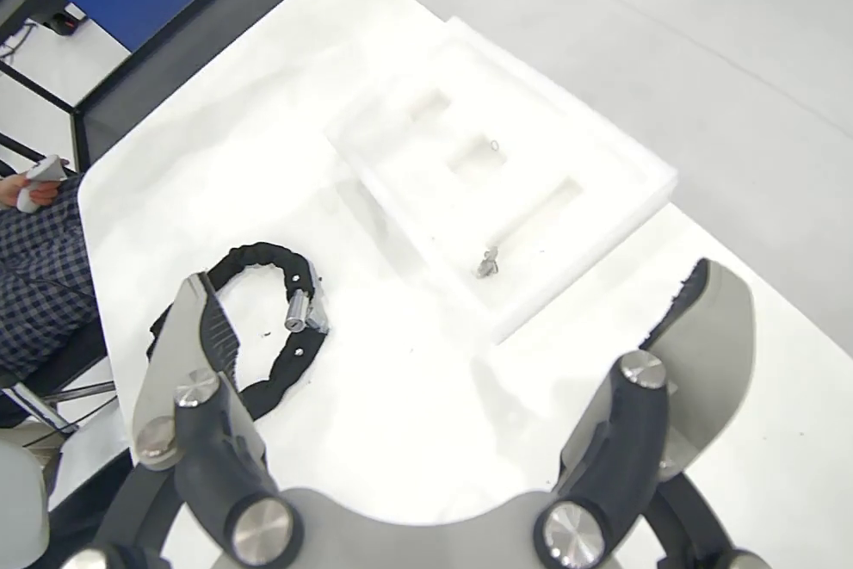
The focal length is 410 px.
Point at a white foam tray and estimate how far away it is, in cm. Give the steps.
Location: (470, 148)
Edge pixels: (408, 238), (573, 97)
Size in the image = √((573 − 408)² + (238 − 97)²) = 217 px
Real size ≈ 19.8 cm
Distance from the camera = focal length × real size / size in the image = 410 × 19.8 / 217 = 37.4 cm
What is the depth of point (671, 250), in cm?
33.6
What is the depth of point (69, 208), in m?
0.772
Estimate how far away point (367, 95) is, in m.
0.457
